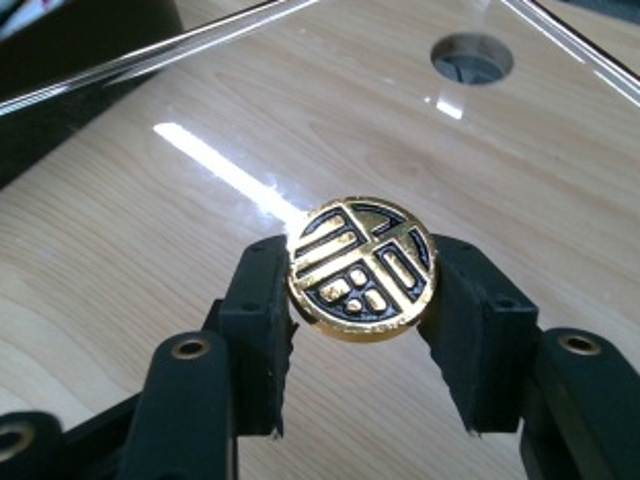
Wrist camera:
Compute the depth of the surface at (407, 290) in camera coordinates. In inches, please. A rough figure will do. roughly 4in
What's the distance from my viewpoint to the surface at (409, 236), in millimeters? roughly 97mm
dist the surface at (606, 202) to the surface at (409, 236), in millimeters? roughly 168mm
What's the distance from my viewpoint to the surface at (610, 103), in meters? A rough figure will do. roughly 0.25m
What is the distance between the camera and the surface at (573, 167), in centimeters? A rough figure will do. roughly 23cm
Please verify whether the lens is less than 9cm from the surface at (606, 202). nope
